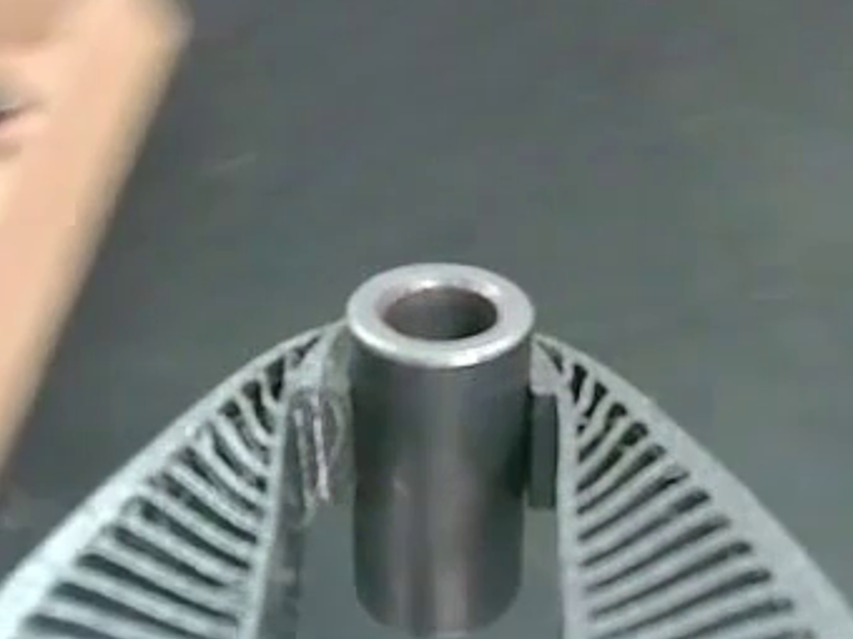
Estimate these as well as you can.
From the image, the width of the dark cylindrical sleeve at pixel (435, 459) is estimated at 0.019 meters.
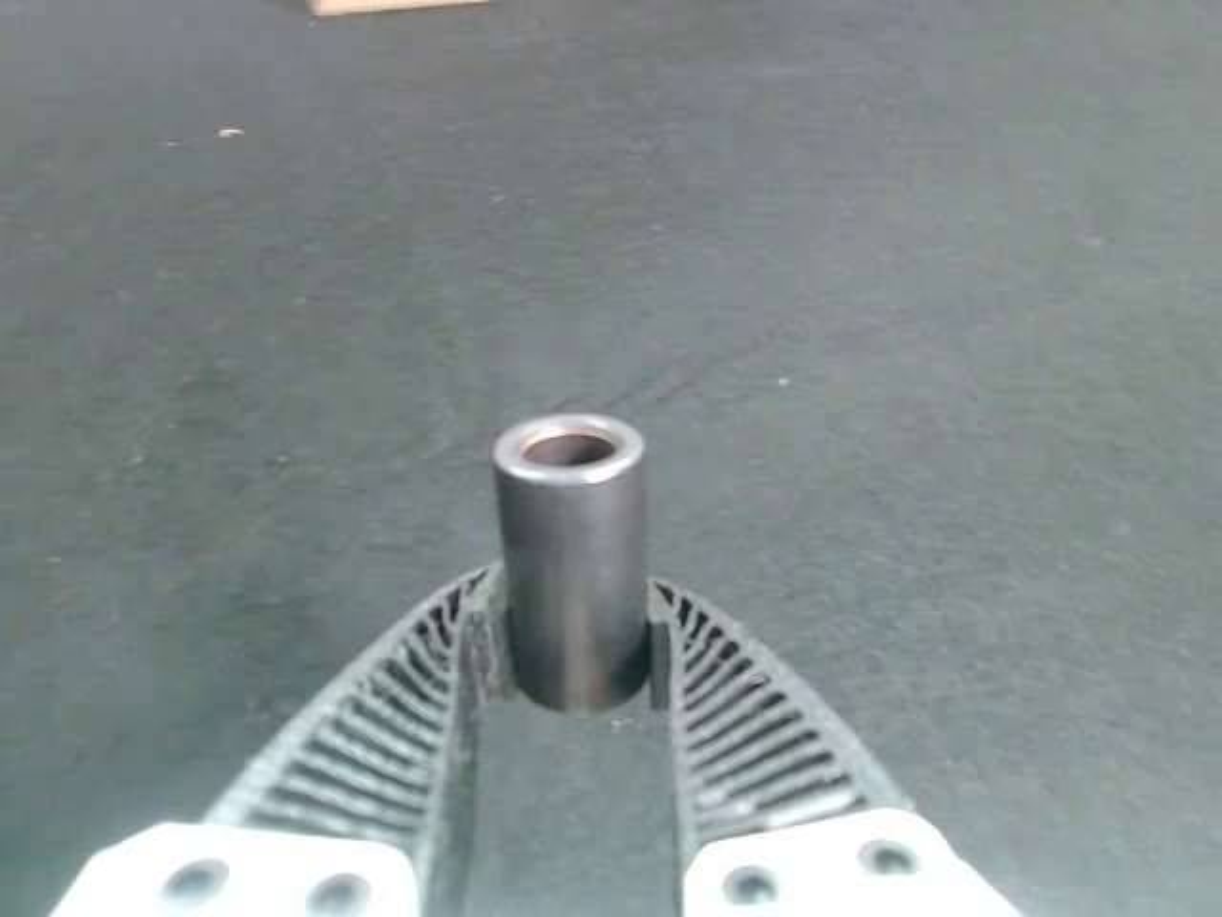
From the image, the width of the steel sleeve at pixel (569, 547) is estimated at 0.019 meters.
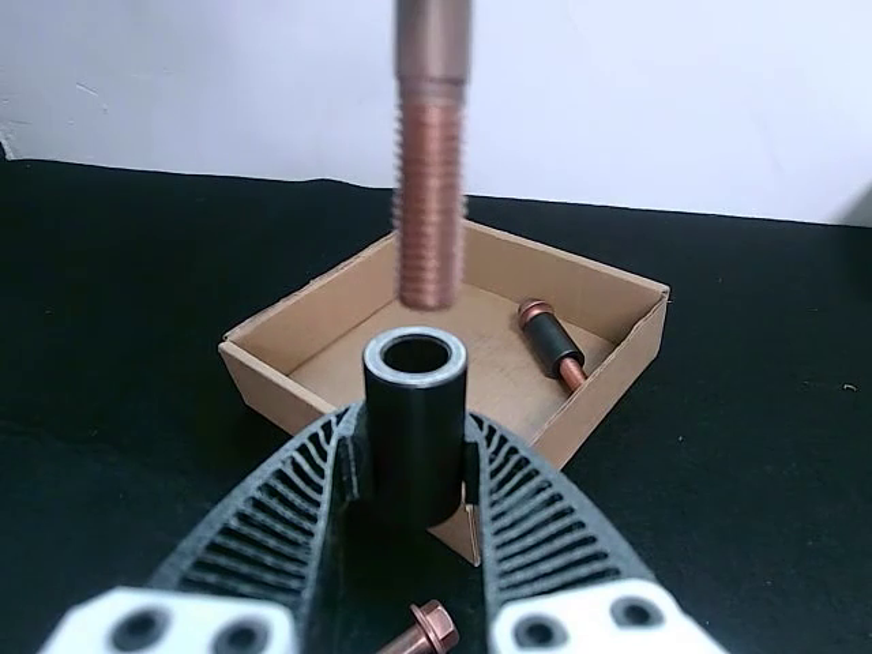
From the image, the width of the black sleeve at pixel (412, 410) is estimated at 0.018 meters.
